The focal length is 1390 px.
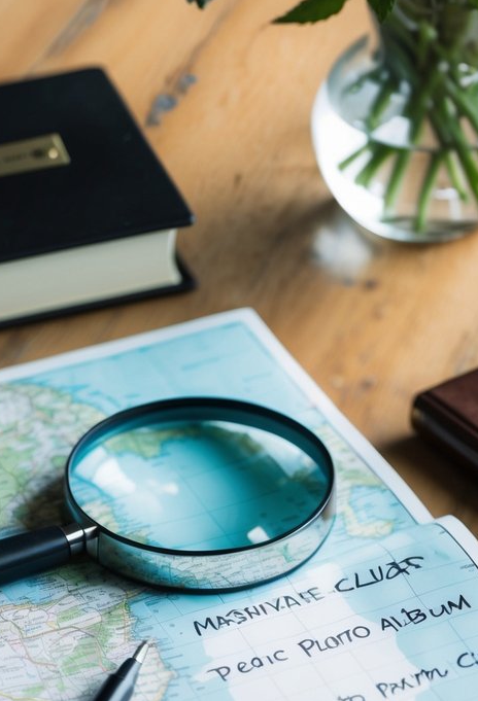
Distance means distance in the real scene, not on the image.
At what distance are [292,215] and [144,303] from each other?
164 mm

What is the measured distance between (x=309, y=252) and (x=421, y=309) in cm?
11

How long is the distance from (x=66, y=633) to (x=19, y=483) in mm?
125

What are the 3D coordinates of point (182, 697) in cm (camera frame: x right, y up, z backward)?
(-3, -18, -74)

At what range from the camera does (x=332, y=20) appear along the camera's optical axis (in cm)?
138

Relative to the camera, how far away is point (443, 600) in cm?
79

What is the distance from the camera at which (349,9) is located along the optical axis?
4.59ft

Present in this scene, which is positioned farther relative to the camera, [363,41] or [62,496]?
[363,41]

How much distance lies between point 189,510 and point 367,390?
208 millimetres

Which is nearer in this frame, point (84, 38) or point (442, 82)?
point (442, 82)

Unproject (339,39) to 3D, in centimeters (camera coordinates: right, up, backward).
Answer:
(10, 30, -134)

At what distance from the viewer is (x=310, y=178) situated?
1.18m

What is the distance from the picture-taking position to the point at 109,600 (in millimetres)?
794

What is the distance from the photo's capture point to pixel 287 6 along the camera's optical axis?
138cm

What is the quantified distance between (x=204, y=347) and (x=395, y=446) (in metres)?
0.15

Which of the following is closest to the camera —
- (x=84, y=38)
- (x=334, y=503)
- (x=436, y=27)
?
(x=334, y=503)

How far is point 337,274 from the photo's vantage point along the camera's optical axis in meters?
1.09

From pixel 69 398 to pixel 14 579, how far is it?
169 millimetres

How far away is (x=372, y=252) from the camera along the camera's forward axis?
111cm

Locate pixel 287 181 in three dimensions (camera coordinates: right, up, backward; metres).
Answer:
(0.04, 0.14, -1.18)

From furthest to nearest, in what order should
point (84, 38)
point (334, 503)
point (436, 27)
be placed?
point (84, 38), point (436, 27), point (334, 503)

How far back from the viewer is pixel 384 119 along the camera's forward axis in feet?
3.48

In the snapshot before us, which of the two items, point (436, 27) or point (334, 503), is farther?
point (436, 27)
